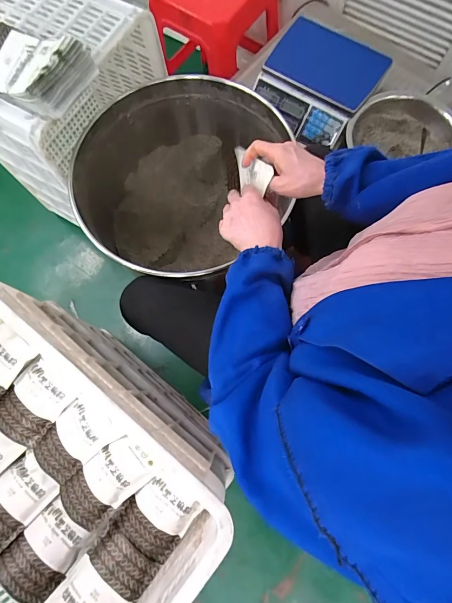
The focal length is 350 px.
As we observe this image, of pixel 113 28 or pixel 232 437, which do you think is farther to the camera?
pixel 113 28

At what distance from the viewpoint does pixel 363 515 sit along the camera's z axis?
6.34 inches

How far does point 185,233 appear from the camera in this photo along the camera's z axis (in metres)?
1.186

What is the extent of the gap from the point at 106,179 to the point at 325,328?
3.284 feet

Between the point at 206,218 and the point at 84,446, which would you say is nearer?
the point at 84,446

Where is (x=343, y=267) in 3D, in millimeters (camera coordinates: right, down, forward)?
(109, -31, 328)

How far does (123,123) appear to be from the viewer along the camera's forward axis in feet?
3.091

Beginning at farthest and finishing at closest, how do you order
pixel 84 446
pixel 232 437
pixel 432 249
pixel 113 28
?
1. pixel 113 28
2. pixel 84 446
3. pixel 232 437
4. pixel 432 249

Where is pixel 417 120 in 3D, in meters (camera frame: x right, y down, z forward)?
(0.498, -0.469, 0.919)

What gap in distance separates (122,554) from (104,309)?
0.784 m

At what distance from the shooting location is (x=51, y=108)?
2.222 feet

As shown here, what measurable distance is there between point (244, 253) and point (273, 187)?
0.130 m

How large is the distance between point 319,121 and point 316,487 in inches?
36.49

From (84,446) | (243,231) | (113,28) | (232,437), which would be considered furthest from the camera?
(113,28)

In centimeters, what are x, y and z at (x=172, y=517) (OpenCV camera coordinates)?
(-9.3, 37.4, 61.1)

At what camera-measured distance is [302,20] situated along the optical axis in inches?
36.47

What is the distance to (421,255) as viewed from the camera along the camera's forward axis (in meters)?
0.243

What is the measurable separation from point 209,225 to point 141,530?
2.908 ft

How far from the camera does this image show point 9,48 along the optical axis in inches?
28.29

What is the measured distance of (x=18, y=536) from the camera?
65.8 cm

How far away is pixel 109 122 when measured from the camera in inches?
36.24

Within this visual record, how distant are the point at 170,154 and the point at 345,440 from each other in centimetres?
107.9

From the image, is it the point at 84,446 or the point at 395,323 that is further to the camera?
the point at 84,446
